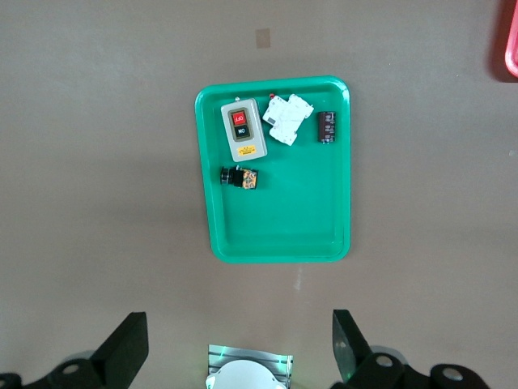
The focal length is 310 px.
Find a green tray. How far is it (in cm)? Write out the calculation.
Location: (294, 219)
Opposite edges: (271, 80), (276, 262)
Span in pixels = √((276 − 271)² + (262 − 80)²) = 182 px
Physical span ≈ 33.2 cm
Distance = focal length × physical span ÷ span in pixels = 310 × 33.2 ÷ 182 = 56.5 cm
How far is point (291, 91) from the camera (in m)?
0.54
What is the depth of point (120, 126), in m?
0.60
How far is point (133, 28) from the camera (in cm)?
54.5
